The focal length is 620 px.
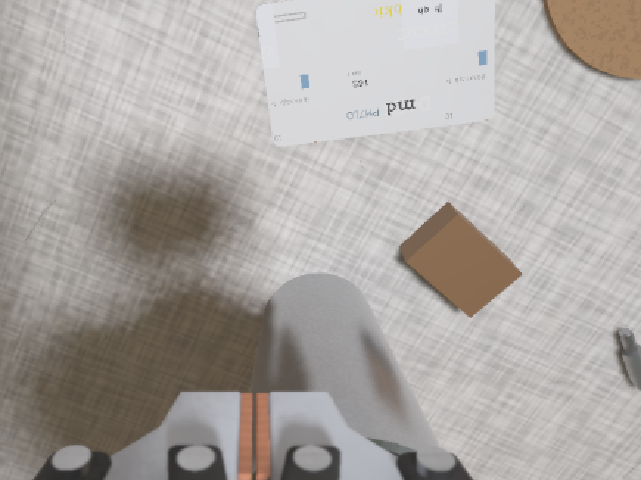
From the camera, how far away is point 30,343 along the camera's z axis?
0.887ft

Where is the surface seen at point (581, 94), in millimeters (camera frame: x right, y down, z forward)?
(99, -56, 243)

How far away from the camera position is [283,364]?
0.206 m

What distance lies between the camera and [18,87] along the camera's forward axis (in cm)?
22.2

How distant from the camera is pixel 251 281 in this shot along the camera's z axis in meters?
0.266

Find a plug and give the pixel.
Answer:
[635,361]

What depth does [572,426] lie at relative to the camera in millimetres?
312

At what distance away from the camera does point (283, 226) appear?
0.256 m

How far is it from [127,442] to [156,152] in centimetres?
14.9

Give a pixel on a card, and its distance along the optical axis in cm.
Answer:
[379, 59], 23.0 cm

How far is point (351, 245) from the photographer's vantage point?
0.262 metres

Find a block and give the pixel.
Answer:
(459, 259)

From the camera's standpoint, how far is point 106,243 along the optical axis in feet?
0.829

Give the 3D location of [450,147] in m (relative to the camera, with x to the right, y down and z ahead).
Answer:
(0.051, -0.037, 0.248)
